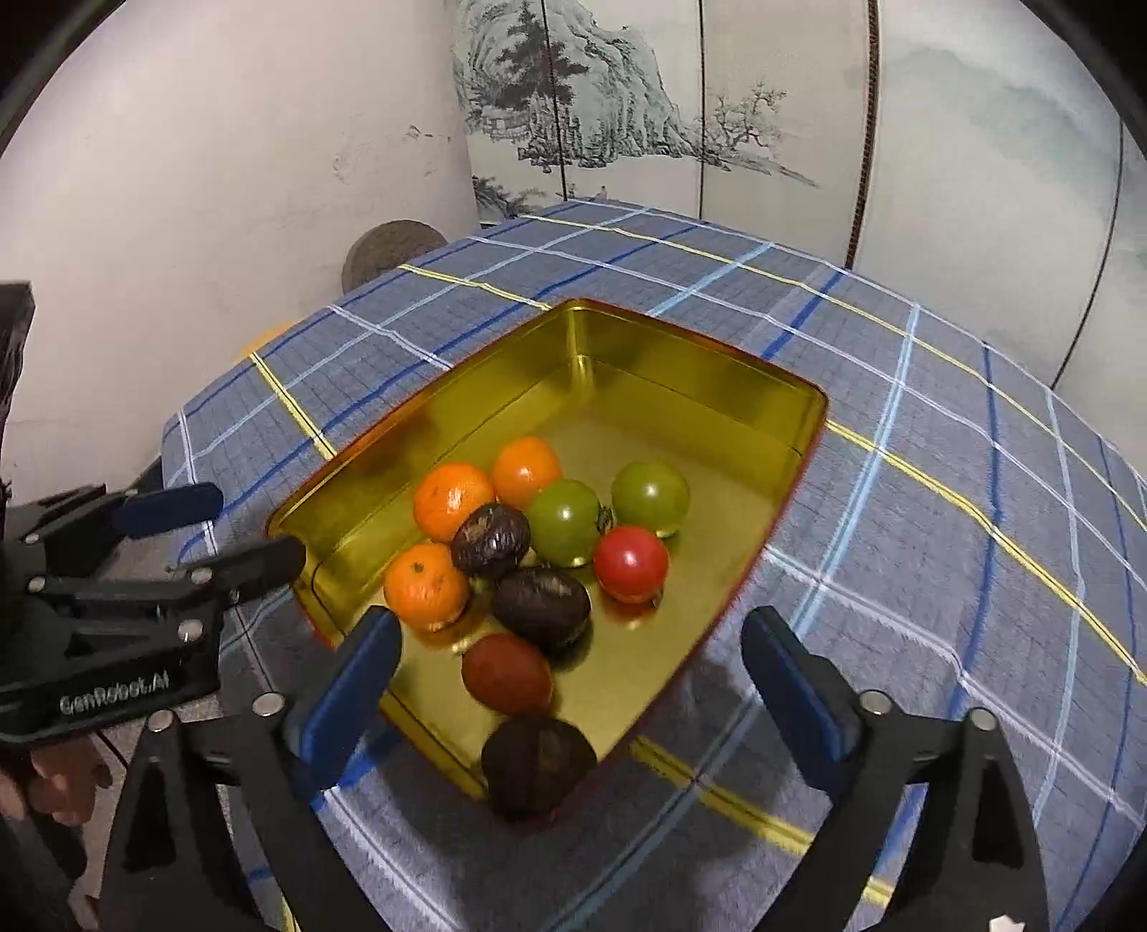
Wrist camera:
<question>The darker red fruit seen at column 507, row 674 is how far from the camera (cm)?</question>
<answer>Somewhere near 14.4 cm.</answer>
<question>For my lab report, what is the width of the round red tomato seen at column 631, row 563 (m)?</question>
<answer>Close to 0.031 m.</answer>
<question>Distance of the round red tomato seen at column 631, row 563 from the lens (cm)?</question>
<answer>That's 17.0 cm.</answer>
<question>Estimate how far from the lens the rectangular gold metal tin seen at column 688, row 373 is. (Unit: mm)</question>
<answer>The rectangular gold metal tin seen at column 688, row 373 sits about 254 mm away.</answer>
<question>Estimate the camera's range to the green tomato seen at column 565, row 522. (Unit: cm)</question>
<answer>The depth is 17.9 cm.</answer>
